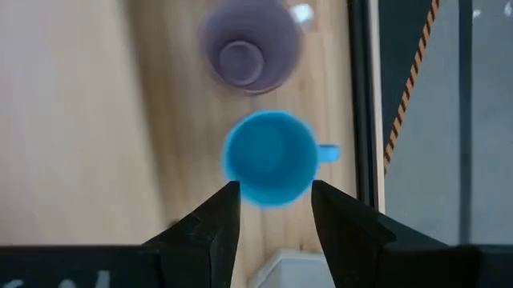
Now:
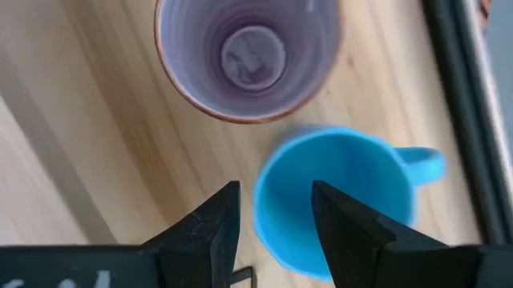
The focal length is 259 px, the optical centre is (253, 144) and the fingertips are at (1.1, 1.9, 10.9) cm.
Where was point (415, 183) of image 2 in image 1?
[322, 160]
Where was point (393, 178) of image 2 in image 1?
[309, 154]
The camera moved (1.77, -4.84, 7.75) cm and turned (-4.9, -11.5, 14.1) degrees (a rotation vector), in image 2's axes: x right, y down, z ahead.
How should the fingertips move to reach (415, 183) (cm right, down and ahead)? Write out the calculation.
In image 1: (322, 160)
Lens distortion: small
Without the rotation = (322, 160) rotated by (4.9, 11.5, -14.1) degrees = (380, 113)
Parallax in y = 113 - 183 = -70 px
Pixels from centre = 113 - 144 = -31 px
Depth = (focal length · move down - pixels from centre · move ahead) / parallax = (259 · (-4.84) - (-31) · 7.75) / (-70) = (-1253.56 - (-240.25)) / (-70) = -1013.31 / (-70) = 14.5 cm
Right of the camera = (x - centre x) · depth / focal length = (415 - 253) · 14.5 / 259 = 9.1 cm
Down from the camera = (y - centre y) · depth / focal length = (183 - 144) · 14.5 / 259 = 2.2 cm
From the fingertips = (right, down, depth) - fingertips = (9.1, 2.2, 14.5) - (1.1, 1.9, 10.9) = (8.0, 0.3, 3.6) cm
Between the fingers? no
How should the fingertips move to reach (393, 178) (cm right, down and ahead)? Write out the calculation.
In image 1: (309, 154)
Lens distortion: small
Without the rotation = (309, 154) rotated by (4.9, 11.5, -14.1) degrees = (364, 110)
Parallax in y = 110 - 178 = -68 px
Pixels from centre = 110 - 144 = -34 px
Depth = (focal length · move down - pixels from centre · move ahead) / parallax = (259 · (-4.84) - (-34) · 7.75) / (-68) = (-1253.56 - (-263.5)) / (-68) = -990.06 / (-68) = 14.6 cm
Right of the camera = (x - centre x) · depth / focal length = (393 - 253) · 14.6 / 259 = 7.9 cm
Down from the camera = (y - centre y) · depth / focal length = (178 - 144) · 14.6 / 259 = 1.9 cm
From the fingertips = (right, down, depth) - fingertips = (7.9, 1.9, 14.6) - (1.1, 1.9, 10.9) = (6.8, 0.0, 3.7) cm
Between the fingers? no
